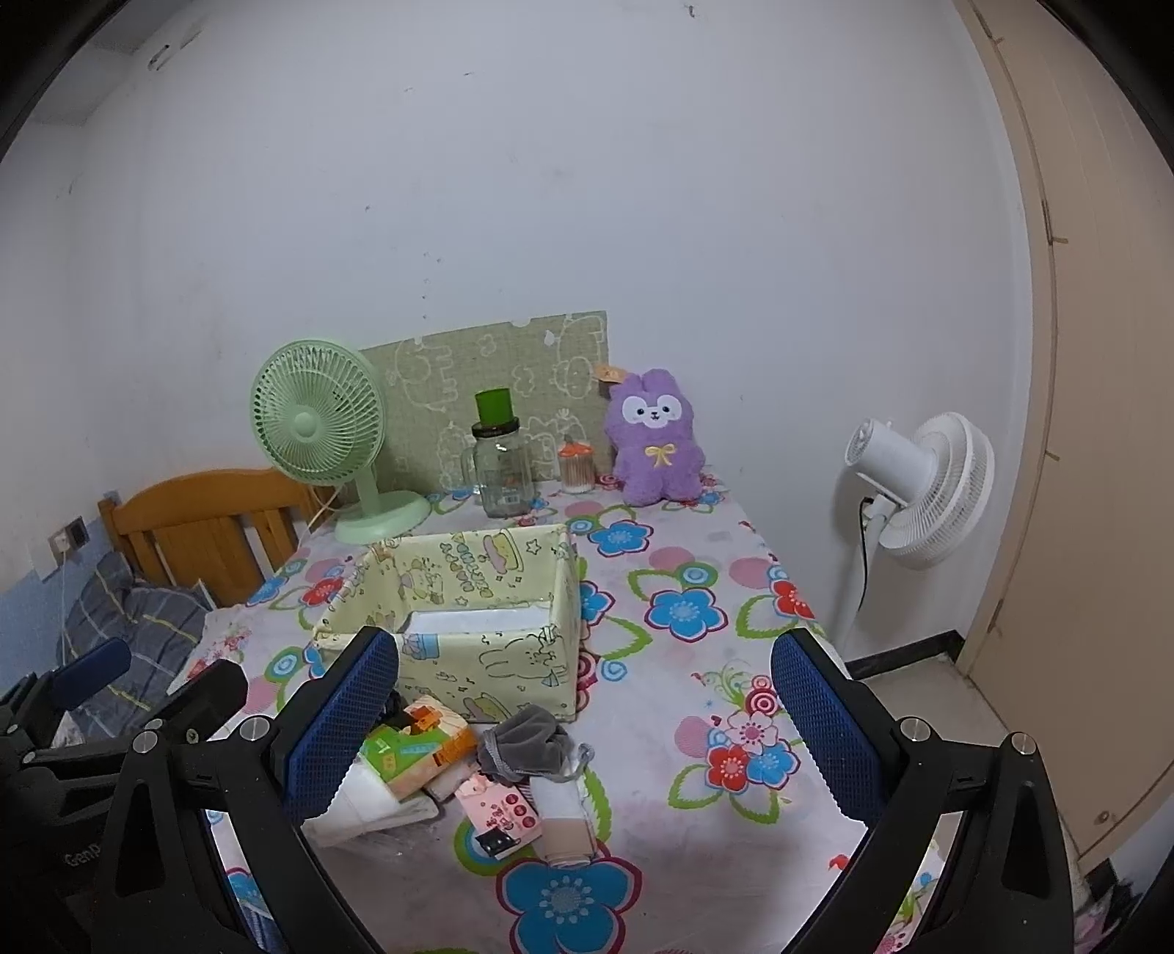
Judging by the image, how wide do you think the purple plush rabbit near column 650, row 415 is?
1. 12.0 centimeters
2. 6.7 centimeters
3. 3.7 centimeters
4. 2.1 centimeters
1
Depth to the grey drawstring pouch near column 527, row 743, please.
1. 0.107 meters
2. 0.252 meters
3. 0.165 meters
2
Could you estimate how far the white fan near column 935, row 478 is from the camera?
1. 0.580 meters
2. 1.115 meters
1
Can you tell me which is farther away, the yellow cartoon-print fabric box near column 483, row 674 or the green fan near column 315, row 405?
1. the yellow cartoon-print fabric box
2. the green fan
2
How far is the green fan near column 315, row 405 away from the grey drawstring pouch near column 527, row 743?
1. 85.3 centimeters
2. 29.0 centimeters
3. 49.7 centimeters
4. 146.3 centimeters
3
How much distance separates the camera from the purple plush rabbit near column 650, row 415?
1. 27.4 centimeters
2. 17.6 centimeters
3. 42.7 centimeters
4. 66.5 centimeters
4
